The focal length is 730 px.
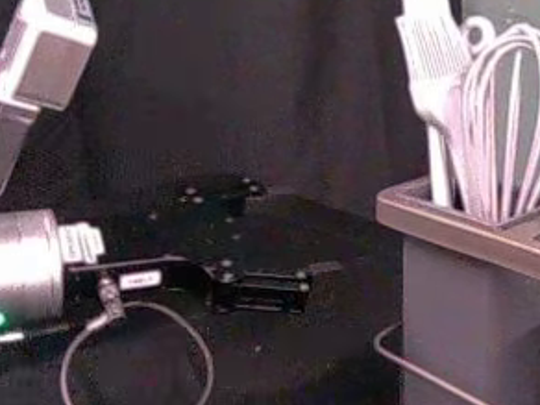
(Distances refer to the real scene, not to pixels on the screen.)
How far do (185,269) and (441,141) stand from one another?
0.529 feet

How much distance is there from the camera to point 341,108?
96.4 cm

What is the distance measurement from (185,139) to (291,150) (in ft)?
0.46

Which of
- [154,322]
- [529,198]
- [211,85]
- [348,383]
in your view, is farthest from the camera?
[211,85]

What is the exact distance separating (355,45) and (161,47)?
0.814ft

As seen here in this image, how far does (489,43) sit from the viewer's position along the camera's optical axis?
29.7 cm

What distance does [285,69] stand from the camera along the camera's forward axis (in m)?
0.92

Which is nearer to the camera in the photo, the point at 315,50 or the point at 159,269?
the point at 159,269

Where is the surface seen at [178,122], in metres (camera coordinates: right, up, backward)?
(-0.105, 0.095, -0.895)

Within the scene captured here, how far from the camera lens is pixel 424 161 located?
97.8 centimetres

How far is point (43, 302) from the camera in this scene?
395 mm

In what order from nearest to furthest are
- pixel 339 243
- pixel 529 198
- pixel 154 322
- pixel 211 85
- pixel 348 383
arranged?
pixel 529 198 < pixel 348 383 < pixel 154 322 < pixel 339 243 < pixel 211 85

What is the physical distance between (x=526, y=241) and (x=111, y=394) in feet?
1.01

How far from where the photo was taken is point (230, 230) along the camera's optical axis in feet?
1.44

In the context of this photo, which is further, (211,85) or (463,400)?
(211,85)

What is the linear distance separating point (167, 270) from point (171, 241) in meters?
0.02

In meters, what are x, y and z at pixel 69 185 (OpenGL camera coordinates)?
(-0.218, 0.019, -0.853)

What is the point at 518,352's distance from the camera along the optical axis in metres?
0.33

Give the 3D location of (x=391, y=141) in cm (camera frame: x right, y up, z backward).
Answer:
(16.7, 8.4, -99.1)

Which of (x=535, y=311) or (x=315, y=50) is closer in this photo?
(x=535, y=311)

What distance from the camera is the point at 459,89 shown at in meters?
0.31

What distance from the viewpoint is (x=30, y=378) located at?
20.34 inches

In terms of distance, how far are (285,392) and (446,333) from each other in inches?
6.56
